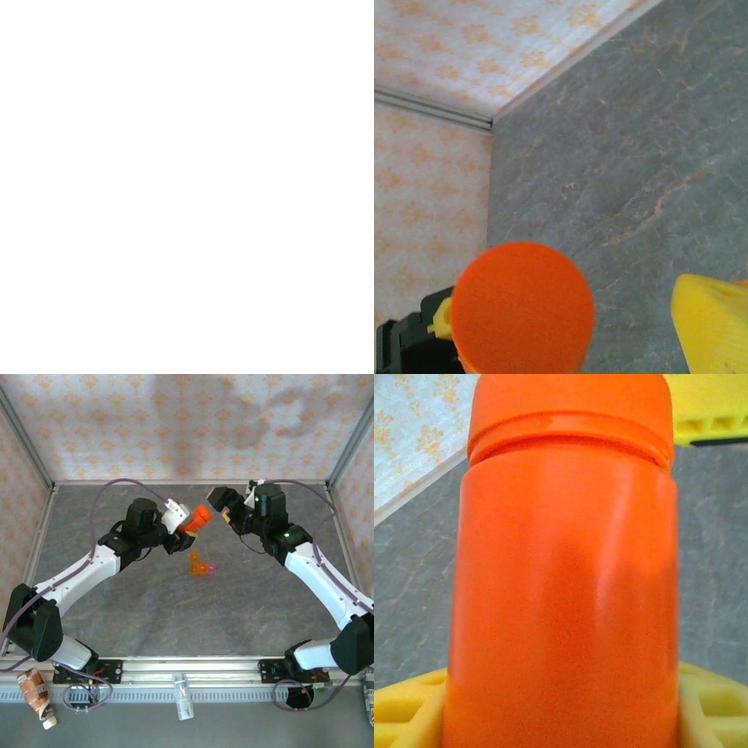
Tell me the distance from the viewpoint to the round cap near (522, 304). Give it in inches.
4.7
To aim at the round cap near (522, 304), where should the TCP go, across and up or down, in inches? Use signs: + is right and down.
0.1, 1.0
